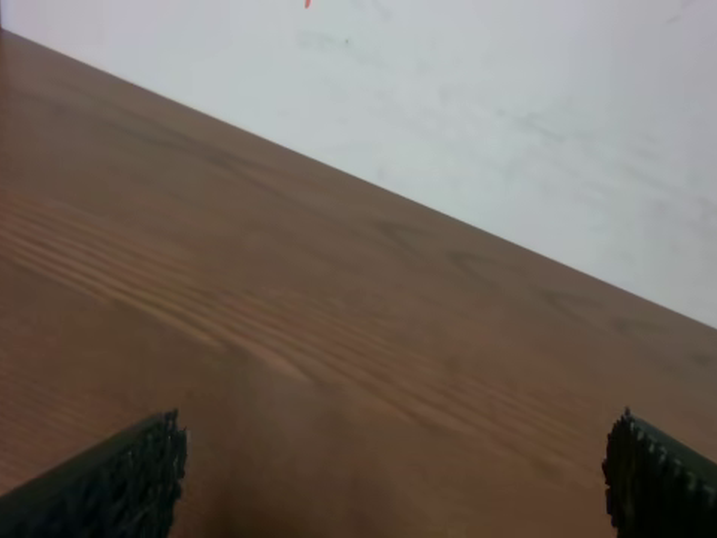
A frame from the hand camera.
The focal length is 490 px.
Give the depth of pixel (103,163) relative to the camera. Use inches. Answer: Close to 17.7 in.
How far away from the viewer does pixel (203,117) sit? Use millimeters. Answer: Depth: 606 mm.
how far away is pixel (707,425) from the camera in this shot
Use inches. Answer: Looks like 16.8 in.
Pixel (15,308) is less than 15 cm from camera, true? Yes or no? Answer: no
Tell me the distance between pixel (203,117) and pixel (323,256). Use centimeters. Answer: Roughly 28.4 cm.
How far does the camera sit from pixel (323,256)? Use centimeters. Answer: Its depth is about 44.4 cm.
